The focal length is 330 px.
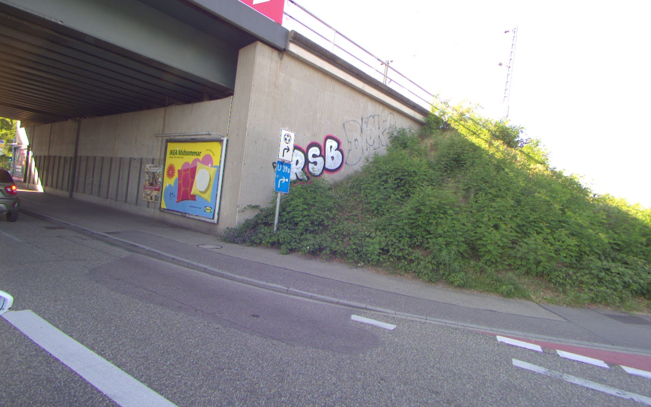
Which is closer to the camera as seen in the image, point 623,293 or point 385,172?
point 623,293

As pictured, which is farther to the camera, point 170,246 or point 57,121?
point 57,121

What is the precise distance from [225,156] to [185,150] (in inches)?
92.4

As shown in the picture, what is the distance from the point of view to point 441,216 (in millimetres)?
8762

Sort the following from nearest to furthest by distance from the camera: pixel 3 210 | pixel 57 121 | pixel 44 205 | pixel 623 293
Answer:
pixel 623 293, pixel 3 210, pixel 44 205, pixel 57 121

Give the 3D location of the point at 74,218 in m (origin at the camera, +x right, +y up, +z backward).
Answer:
(-8.87, -0.19, -11.74)

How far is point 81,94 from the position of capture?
50.3ft

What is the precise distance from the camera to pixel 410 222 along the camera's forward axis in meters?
8.90

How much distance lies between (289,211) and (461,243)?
500 centimetres

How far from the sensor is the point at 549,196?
33.5 ft

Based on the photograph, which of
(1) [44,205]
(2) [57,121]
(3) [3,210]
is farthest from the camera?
(2) [57,121]

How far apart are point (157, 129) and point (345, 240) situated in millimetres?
10013

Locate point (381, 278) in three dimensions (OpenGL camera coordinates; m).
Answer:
(1.27, -1.45, -7.71)

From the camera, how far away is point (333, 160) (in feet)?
43.4

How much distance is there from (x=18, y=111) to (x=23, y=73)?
12.1 meters

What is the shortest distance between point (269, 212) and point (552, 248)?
8.05 m

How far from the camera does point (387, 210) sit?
10.4 meters

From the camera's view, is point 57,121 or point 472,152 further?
point 57,121

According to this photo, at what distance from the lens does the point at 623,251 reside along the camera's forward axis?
961 cm

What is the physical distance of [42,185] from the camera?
23.0 m

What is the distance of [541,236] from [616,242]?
108 inches

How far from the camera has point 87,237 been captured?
935 centimetres

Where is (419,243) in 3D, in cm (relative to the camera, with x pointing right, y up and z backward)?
(247, -78, -895)
